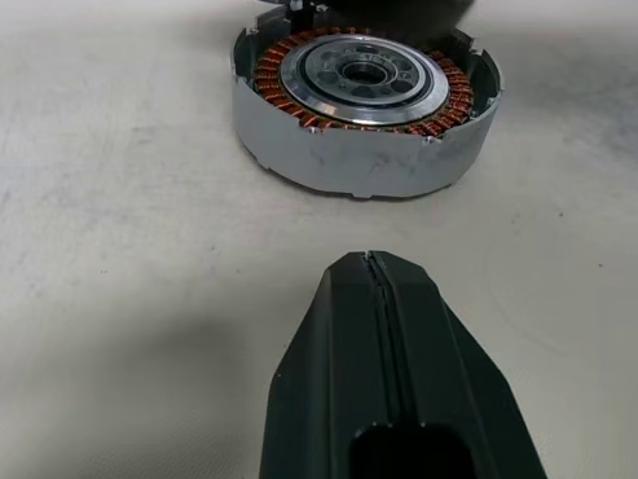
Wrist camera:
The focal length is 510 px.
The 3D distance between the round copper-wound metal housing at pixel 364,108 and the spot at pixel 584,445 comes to one hundred ten millimetres.
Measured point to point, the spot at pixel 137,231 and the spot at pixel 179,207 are fourteen millimetres apart.
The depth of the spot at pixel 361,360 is sixty-five millimetres.
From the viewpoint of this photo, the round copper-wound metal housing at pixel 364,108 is one hundred sixty-one millimetres away.
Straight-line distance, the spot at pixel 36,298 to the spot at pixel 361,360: one hundred one millimetres.
